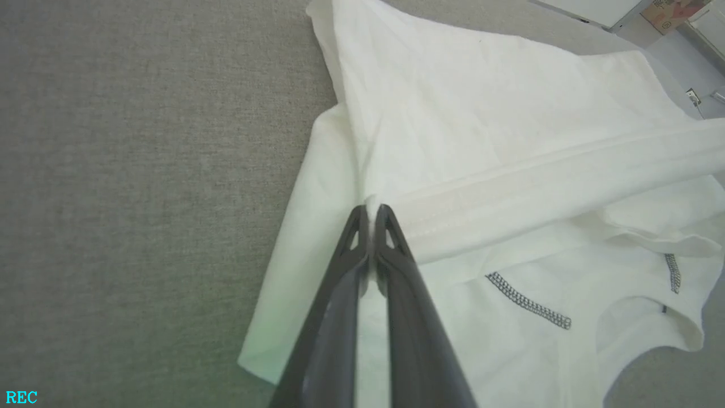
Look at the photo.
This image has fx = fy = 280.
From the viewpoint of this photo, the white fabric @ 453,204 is sixteen centimetres away.
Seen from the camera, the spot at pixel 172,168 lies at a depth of twelve centimetres.
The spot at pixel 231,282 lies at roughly eleven centimetres from the camera.
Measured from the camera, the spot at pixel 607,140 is twenty-two centimetres away.
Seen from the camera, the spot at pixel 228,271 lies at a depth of eleven centimetres.
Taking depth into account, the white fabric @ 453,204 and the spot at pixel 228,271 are twelve centimetres apart.
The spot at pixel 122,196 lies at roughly eleven centimetres from the camera.
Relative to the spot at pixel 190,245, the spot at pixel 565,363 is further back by five centimetres.
